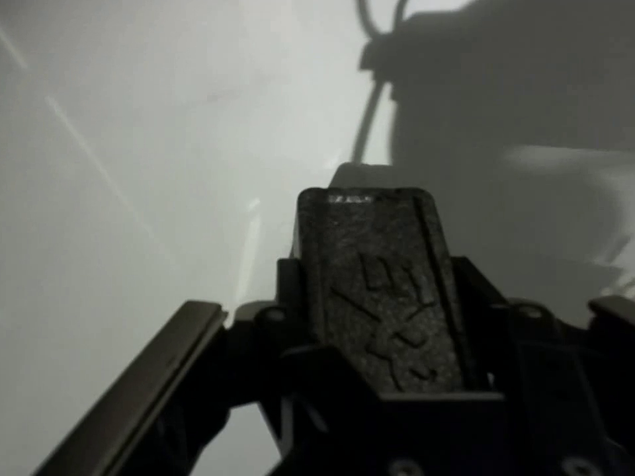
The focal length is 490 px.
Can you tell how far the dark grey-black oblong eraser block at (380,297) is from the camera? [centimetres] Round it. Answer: Around 14 cm.
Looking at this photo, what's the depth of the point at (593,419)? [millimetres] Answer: Estimated at 85 mm.
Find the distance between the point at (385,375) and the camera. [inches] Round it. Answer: Maybe 5 in.
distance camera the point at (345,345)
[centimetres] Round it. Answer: Approximately 13 cm.
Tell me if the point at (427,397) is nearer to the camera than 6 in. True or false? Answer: true
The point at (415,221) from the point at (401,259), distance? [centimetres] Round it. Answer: That's roughly 2 cm.
